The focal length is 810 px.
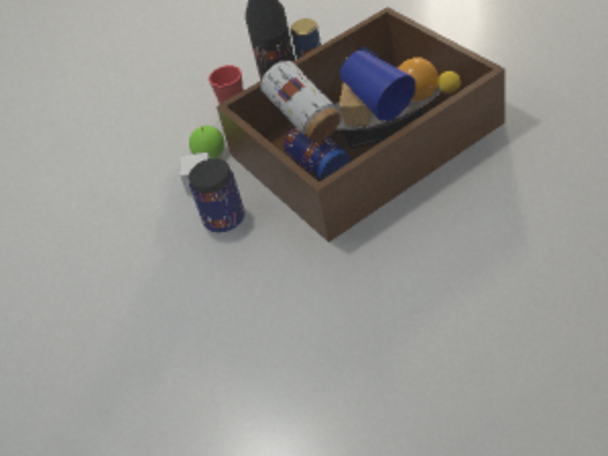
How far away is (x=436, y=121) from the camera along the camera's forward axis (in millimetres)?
1321

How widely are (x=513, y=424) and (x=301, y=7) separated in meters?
1.09

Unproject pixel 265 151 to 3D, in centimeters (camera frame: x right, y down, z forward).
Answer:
(-6.4, -12.7, 133.4)

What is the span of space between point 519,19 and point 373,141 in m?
0.46

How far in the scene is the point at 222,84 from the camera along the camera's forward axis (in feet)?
5.15

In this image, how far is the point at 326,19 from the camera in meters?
1.76

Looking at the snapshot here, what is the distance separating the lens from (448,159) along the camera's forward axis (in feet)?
4.60

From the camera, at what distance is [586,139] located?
4.548 ft

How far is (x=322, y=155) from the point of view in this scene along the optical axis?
136.8 cm

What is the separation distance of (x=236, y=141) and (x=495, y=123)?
0.46 metres

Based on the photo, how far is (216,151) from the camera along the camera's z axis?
4.839ft

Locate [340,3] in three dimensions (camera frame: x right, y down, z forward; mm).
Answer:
(83, -507, 1797)

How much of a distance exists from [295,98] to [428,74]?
23.1 centimetres

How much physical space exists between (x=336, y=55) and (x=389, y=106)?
0.19 metres

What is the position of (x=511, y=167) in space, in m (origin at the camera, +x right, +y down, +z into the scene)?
(0.347, -0.102, 1.370)

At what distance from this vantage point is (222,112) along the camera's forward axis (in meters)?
1.41

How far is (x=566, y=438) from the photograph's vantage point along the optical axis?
104.5cm
